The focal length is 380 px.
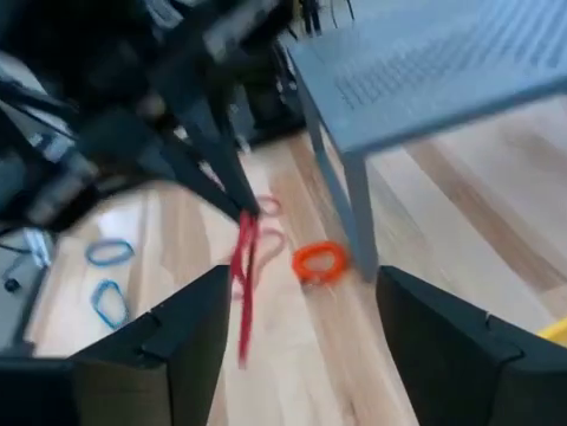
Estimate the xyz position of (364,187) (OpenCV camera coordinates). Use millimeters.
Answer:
(58, -18, 281)

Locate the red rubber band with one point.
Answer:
[243,278]

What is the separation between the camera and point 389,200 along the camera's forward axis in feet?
1.41

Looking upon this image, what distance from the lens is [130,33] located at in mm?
171

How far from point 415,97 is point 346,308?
0.18 meters

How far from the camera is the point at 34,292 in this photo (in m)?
0.48

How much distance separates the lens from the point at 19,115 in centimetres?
51.2

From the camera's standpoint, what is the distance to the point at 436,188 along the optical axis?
42.4cm

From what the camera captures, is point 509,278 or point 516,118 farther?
point 516,118

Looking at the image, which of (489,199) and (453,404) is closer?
(453,404)

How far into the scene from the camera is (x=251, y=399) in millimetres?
309

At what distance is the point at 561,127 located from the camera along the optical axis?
0.44m

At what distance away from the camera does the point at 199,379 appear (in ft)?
0.25

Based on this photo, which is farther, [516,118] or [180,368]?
[516,118]

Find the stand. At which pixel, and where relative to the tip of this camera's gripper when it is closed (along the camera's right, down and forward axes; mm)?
[359, 207], offset (51, -23, 184)

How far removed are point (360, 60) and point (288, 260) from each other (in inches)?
8.10

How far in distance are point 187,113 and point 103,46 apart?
0.159ft

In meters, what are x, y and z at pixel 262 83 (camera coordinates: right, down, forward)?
(-0.030, -0.187, 0.552)

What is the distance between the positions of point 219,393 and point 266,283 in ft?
0.38
